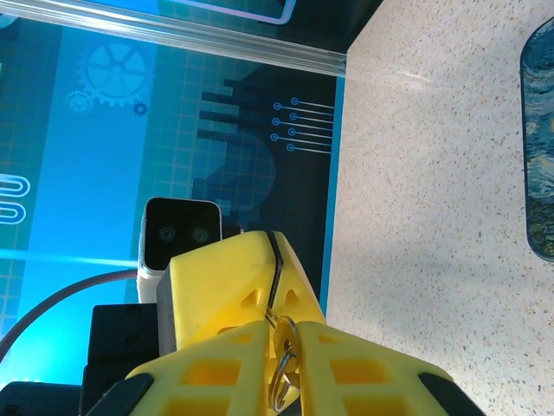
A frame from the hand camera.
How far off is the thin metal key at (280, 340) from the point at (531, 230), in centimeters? 16.0 centimeters
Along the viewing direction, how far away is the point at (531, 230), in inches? 6.9 inches
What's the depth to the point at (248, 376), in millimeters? 62 millimeters
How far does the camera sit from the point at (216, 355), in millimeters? 71 millimeters
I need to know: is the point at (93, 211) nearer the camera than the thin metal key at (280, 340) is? no
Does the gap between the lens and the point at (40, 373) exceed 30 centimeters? yes
